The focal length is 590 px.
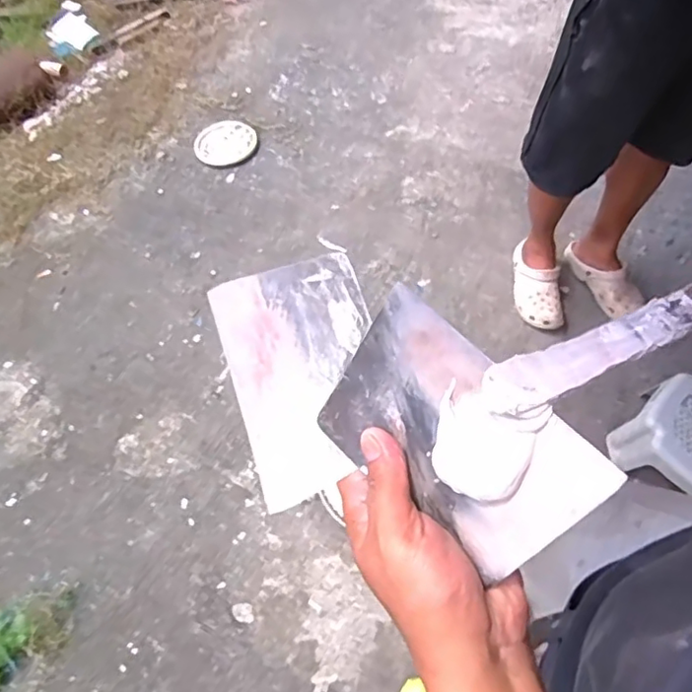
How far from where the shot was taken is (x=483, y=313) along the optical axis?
5.408 feet

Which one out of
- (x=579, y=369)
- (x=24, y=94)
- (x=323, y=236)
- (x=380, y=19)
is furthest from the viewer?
(x=380, y=19)

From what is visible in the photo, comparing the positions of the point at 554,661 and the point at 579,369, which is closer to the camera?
the point at 579,369

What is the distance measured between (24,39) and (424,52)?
1605 millimetres

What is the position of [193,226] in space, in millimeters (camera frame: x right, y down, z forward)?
(-477, -375, 1847)

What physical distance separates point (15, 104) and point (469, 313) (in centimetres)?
172.0

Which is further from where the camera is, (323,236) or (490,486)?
(323,236)

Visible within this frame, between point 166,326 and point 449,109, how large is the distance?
123.6 cm

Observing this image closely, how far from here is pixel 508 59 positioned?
7.216ft

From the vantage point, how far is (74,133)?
2095mm

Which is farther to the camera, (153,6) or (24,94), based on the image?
(153,6)

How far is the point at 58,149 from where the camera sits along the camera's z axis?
2053 millimetres

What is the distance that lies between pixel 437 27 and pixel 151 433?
1.885 m

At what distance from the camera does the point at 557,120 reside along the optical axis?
3.738ft

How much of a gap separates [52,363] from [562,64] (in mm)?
1419

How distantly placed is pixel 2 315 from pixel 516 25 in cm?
211.0

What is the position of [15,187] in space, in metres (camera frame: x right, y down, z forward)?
(-1.088, -0.520, 1.938)

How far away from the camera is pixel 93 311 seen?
1683mm

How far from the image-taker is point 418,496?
1.021ft

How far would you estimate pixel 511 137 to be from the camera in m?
1.934

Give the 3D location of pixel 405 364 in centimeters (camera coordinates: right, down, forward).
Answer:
(3.2, 1.0, 31.1)

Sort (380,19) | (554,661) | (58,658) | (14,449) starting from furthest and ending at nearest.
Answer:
(380,19) → (14,449) → (58,658) → (554,661)

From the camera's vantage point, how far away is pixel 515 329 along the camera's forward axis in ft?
5.341
